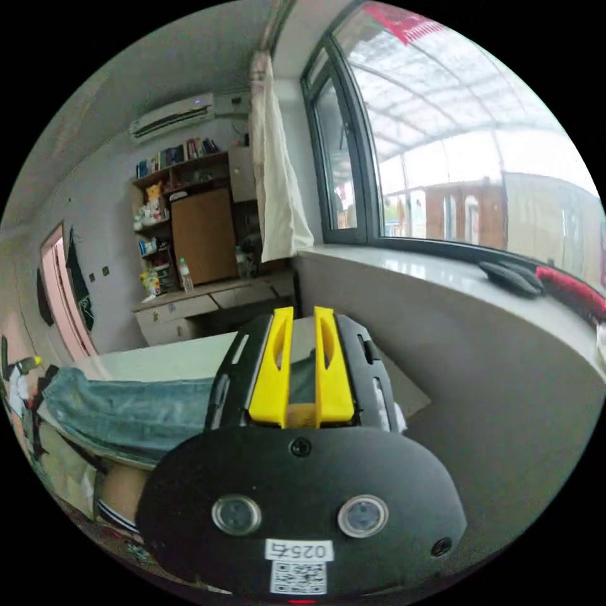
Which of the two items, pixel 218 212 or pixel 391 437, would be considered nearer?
pixel 391 437

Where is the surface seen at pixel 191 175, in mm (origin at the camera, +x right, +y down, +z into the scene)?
(-1015, -1200, 1129)

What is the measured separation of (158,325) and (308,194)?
1.59 m

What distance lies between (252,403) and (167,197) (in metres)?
1.84

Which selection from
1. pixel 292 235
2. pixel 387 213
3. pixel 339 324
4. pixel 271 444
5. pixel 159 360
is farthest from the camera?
pixel 292 235

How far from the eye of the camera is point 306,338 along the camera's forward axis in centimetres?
50.0

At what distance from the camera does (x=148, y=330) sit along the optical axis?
43.68 inches

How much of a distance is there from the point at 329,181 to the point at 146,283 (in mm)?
1749

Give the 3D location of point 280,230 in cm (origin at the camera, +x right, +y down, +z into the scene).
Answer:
(-14.8, -48.0, 102.4)

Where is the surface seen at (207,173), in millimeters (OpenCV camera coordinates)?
(-835, -1165, 1135)

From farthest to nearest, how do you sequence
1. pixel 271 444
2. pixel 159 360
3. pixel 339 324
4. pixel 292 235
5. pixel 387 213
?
1. pixel 292 235
2. pixel 387 213
3. pixel 159 360
4. pixel 339 324
5. pixel 271 444

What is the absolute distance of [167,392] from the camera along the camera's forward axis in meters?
0.31

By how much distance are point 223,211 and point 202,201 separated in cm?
21.2

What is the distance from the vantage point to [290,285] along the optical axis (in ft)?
4.29

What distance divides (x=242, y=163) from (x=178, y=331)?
4.666 ft

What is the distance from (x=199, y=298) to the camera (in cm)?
114.6

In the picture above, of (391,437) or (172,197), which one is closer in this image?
(391,437)

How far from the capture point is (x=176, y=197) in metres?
1.08

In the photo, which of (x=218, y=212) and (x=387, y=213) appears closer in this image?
(x=387, y=213)

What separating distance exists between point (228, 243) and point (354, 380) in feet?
4.70

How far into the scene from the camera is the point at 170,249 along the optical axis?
1.23 meters

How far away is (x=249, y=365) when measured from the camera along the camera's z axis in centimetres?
7.5

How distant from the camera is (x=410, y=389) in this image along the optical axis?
295mm
